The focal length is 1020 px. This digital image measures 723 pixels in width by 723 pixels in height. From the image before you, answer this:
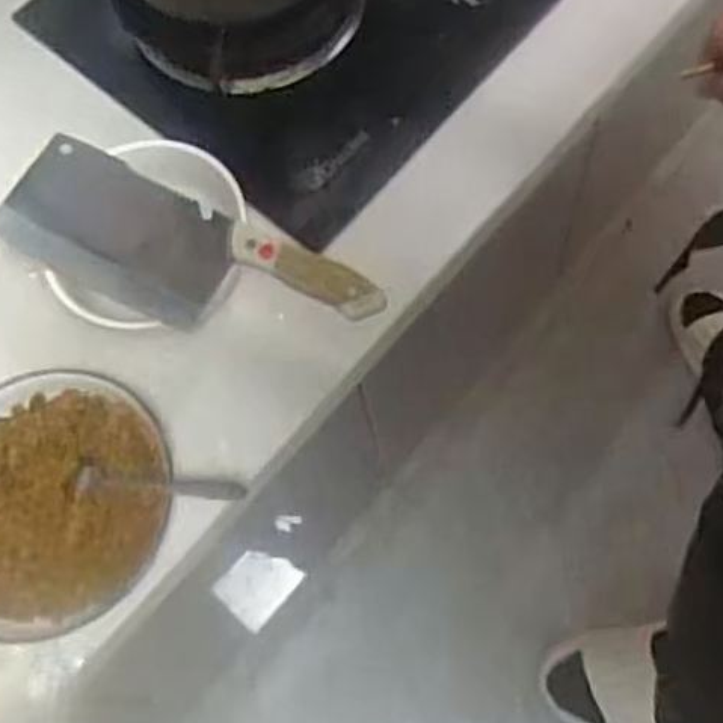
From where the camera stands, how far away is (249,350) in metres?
0.85

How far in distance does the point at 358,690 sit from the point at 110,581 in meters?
0.89

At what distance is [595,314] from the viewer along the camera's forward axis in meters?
1.72

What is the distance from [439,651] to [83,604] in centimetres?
92.7

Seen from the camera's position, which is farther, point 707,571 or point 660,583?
point 660,583

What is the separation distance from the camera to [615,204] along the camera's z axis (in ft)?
5.34

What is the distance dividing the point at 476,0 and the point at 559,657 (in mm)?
1021

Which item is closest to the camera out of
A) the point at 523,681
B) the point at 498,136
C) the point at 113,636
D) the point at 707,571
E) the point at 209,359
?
the point at 113,636

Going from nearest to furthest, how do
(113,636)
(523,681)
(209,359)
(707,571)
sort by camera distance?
(113,636), (209,359), (707,571), (523,681)

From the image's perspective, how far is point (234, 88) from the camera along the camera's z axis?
916 millimetres

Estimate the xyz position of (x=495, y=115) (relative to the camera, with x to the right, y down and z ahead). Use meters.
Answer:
(0.128, -0.233, 0.938)

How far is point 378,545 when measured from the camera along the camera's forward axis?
65.44 inches

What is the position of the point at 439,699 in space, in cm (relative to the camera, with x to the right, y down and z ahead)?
(11.7, 48.1, 158.0)

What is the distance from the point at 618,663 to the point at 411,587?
0.32 m

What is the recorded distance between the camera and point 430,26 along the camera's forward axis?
96.7 centimetres

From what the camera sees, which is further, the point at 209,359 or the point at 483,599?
the point at 483,599

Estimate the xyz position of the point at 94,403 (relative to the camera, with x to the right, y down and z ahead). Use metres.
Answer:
(-0.205, 0.029, 0.806)

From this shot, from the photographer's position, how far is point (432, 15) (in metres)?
0.96

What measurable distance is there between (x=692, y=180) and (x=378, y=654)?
2.956 feet

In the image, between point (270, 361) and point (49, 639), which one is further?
point (270, 361)

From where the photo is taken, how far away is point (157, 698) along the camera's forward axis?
5.118 ft

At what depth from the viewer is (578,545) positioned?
1.61 m

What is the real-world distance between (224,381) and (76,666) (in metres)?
0.23
